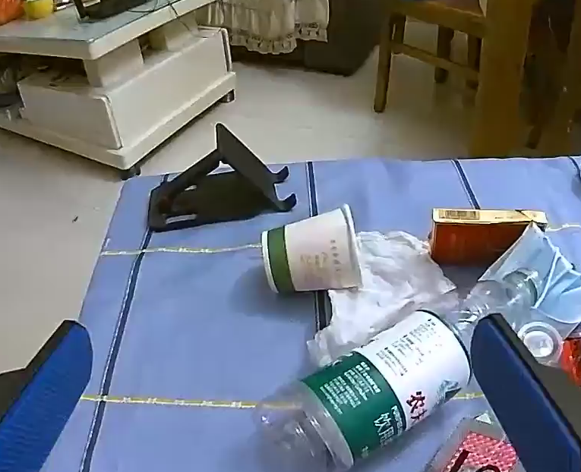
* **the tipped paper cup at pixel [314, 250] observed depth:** 344mm
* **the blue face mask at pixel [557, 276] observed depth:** 313mm
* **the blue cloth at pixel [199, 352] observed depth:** 344mm
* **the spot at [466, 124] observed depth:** 1425mm
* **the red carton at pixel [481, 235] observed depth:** 351mm
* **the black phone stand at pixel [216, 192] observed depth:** 476mm
